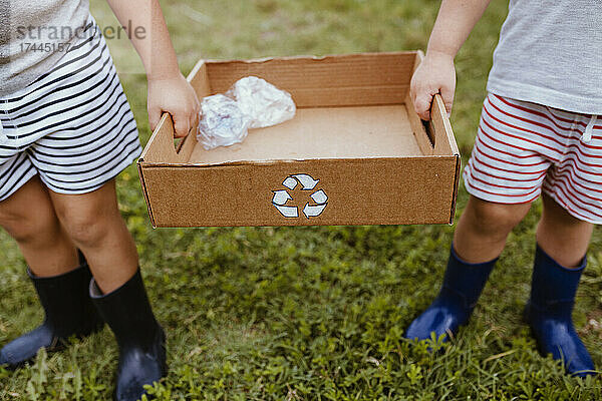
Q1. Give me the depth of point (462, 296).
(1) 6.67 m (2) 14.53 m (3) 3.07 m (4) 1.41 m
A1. (4)

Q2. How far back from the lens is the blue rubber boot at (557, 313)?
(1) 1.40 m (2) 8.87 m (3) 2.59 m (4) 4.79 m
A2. (1)

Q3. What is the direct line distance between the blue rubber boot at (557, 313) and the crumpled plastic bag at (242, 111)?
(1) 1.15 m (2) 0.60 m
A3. (2)

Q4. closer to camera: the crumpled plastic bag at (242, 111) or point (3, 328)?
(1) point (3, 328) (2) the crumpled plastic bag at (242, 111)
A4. (2)

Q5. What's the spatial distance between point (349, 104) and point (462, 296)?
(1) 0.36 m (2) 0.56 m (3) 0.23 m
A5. (1)

